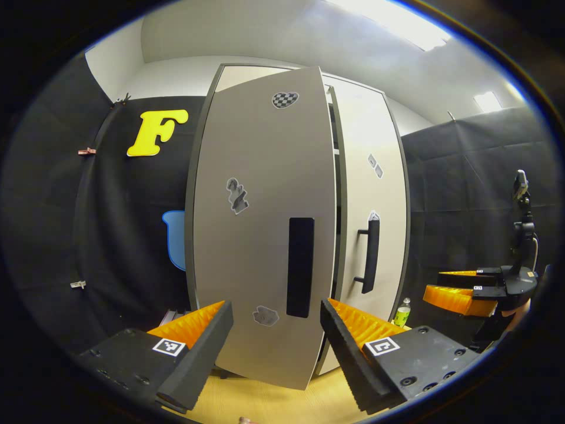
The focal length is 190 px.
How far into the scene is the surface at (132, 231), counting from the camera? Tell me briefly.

The camera is 697 millimeters from the surface at (132, 231).

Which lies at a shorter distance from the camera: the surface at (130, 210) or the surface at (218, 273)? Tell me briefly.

Going with the surface at (218, 273).

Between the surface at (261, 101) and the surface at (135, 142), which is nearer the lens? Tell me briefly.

The surface at (261, 101) is the nearer one.

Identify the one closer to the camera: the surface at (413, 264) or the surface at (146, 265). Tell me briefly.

The closer one is the surface at (146, 265).

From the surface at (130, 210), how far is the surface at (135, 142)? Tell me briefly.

About 420 millimeters, straight-line.

